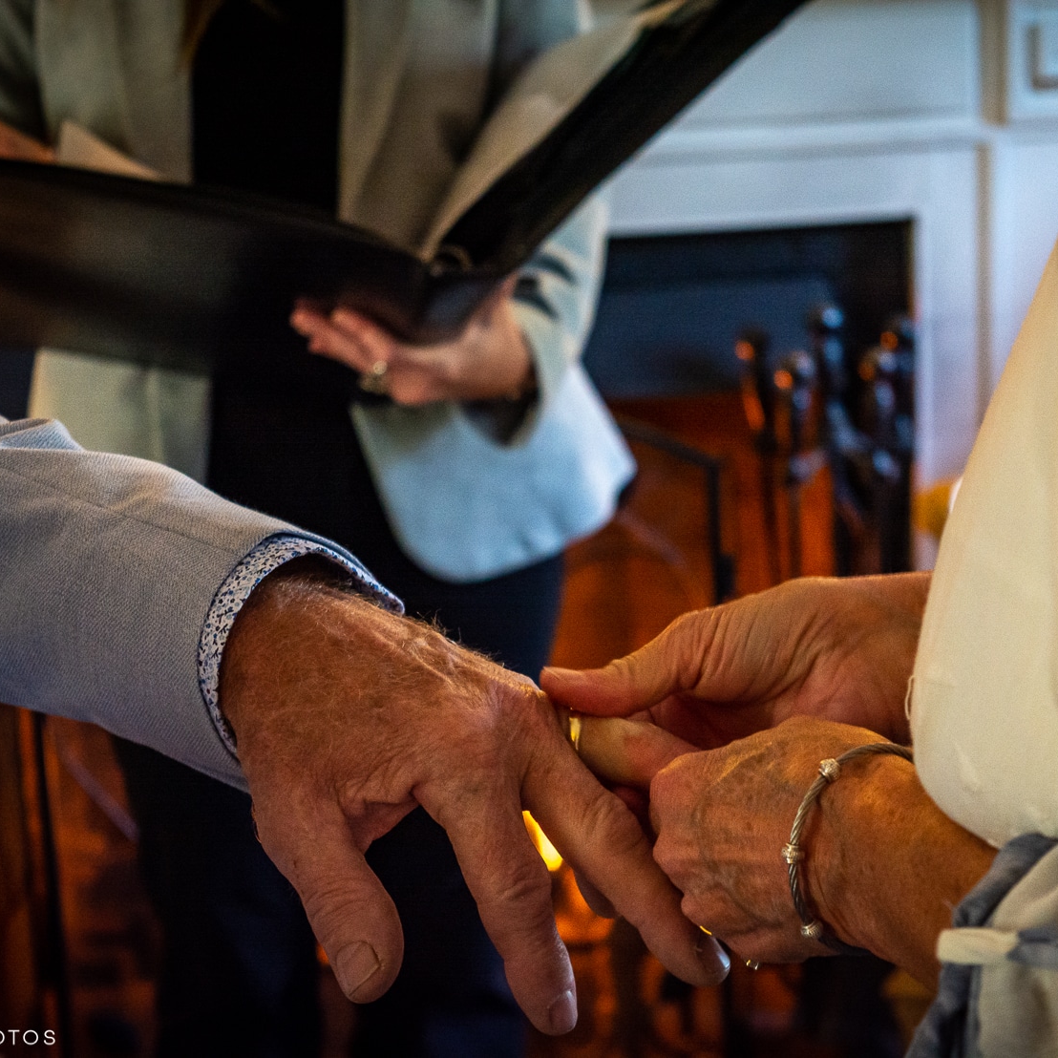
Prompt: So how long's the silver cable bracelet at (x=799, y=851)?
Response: I'd put the silver cable bracelet at (x=799, y=851) at 0.060 m.

